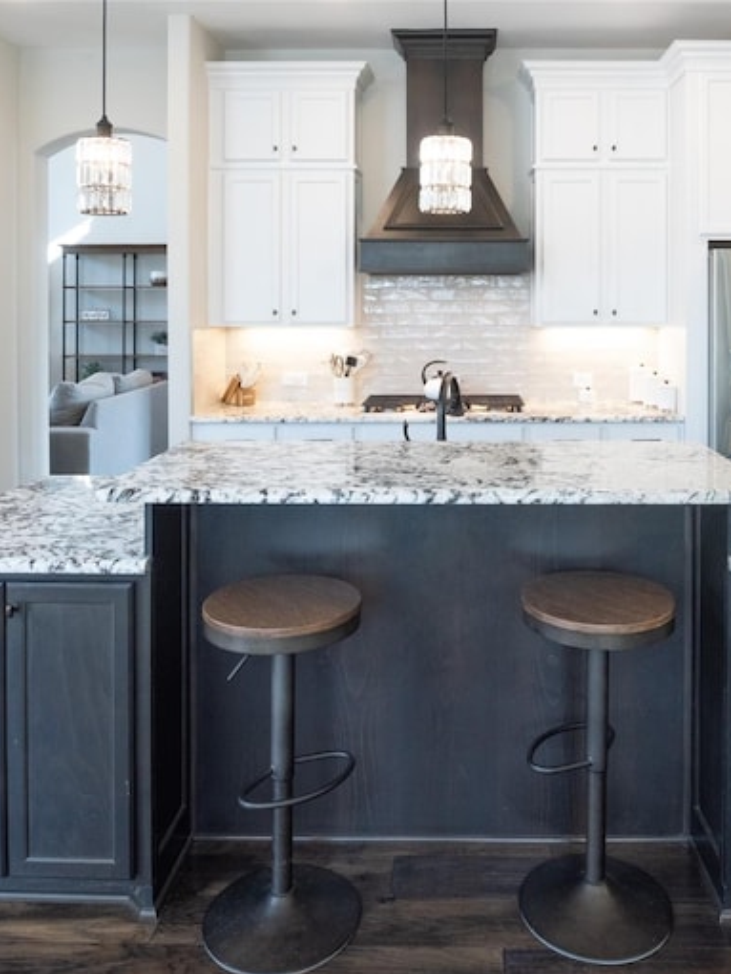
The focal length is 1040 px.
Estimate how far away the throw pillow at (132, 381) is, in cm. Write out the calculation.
Opposite edges: (115, 387), (152, 374)
Actual size ≈ 31.5 cm
Apparent size = √((152 − 115)² + (387 − 374)²) = 39 px
Distance = focal length × actual size ÷ apparent size = 1040 × 31.5 ÷ 39 = 840.0 cm
